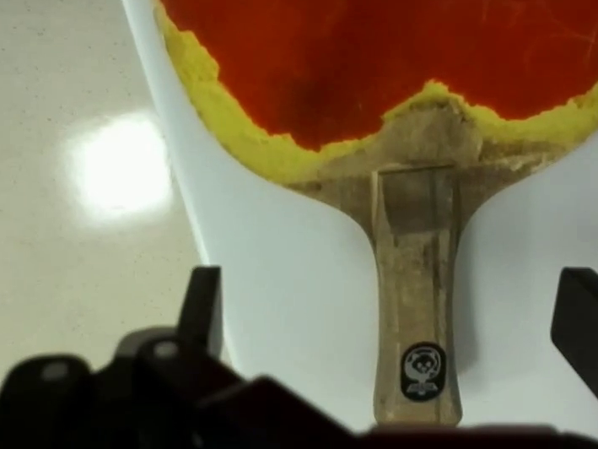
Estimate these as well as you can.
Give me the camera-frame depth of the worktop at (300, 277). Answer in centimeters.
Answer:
Maybe 21.5 centimeters.
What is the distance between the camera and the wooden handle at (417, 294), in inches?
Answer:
Close to 8.0 inches.
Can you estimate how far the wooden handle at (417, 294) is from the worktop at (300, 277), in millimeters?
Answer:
40 millimeters or so.
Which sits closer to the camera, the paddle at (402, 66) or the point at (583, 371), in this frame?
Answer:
Closer: the point at (583, 371)
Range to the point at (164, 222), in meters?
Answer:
It's about 1.197 meters away.
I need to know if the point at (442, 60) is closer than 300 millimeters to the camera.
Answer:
yes
